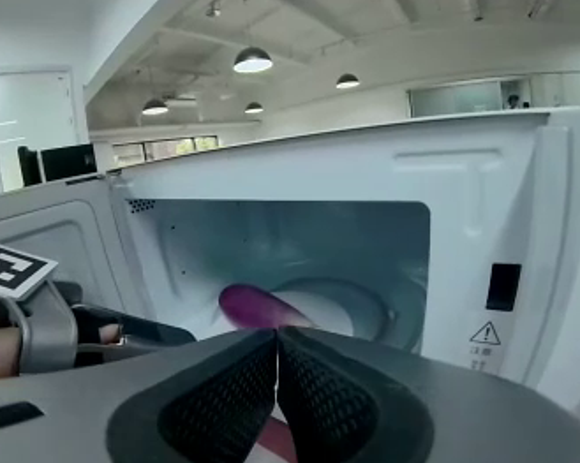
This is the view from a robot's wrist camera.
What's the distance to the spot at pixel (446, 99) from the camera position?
about 443.5 cm
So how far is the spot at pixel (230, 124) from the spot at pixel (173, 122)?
about 128.5 cm
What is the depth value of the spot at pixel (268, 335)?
about 10.3 cm
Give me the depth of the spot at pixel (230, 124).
about 564.1 cm
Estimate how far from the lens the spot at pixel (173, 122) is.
about 493.0 cm
